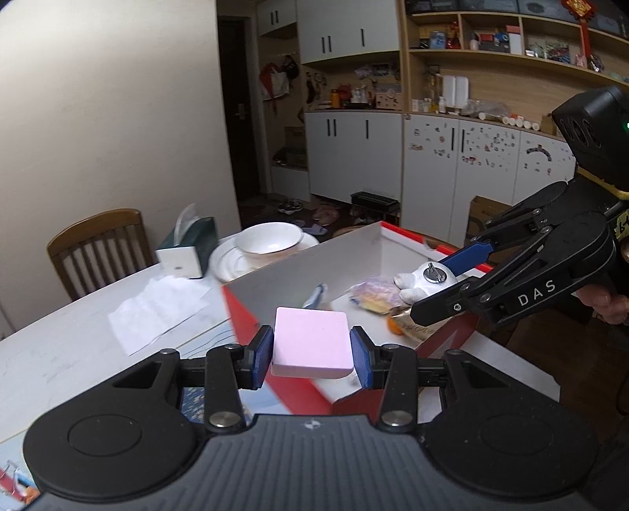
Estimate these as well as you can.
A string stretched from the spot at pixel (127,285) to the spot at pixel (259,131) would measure 283.0cm.
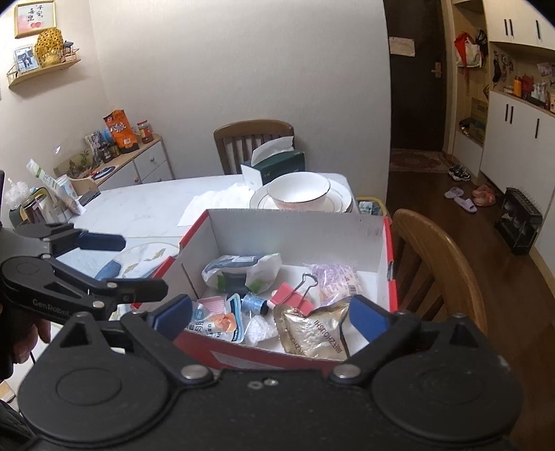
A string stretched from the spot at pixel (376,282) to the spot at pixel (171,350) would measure 36.4cm.
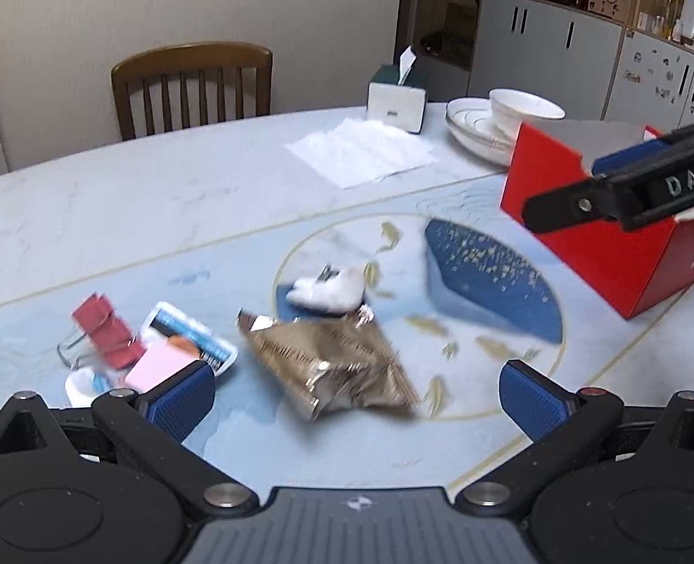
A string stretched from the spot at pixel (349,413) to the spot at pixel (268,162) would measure 36.9cm.
